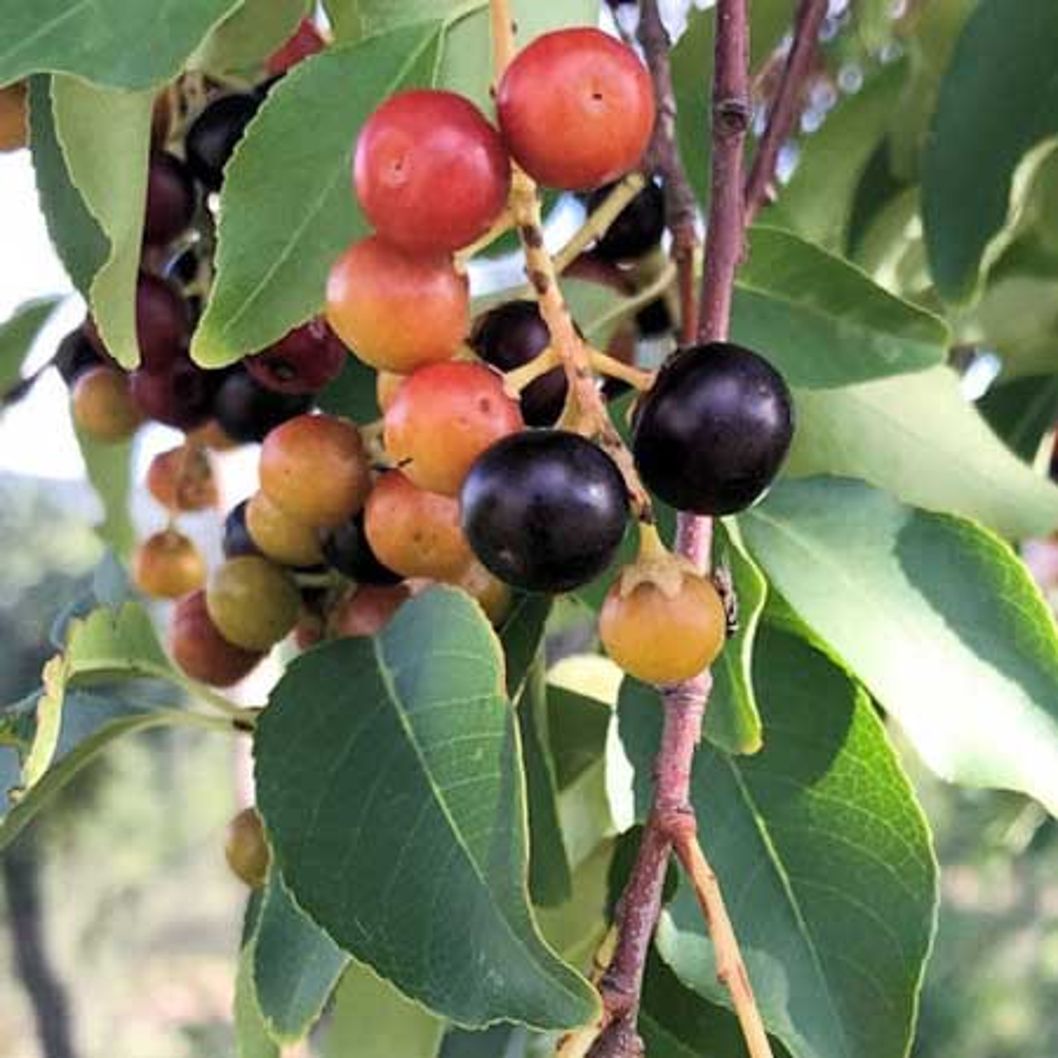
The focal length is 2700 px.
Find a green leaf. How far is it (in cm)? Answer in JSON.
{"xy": [414, 814], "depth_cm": 16.2}
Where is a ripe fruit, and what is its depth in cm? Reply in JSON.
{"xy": [713, 429], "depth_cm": 15.2}
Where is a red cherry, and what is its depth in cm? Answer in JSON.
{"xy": [577, 109], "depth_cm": 15.1}
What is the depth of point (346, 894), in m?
0.163
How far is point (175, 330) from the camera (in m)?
0.207
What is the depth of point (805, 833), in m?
0.185
